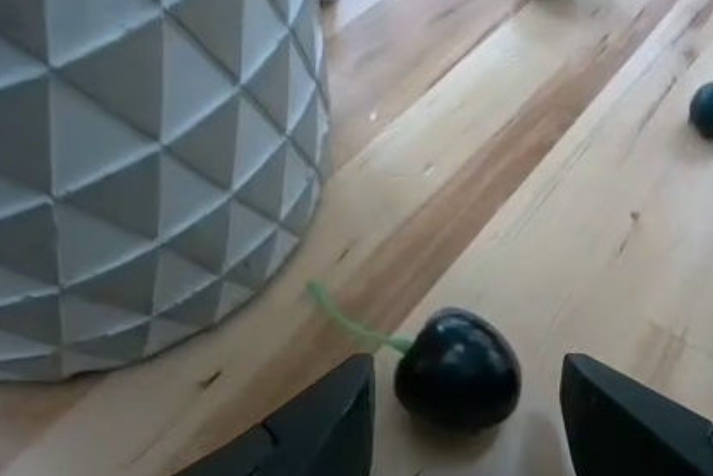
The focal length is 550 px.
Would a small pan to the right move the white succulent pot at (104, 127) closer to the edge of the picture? yes
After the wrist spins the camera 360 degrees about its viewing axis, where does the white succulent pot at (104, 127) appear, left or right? left
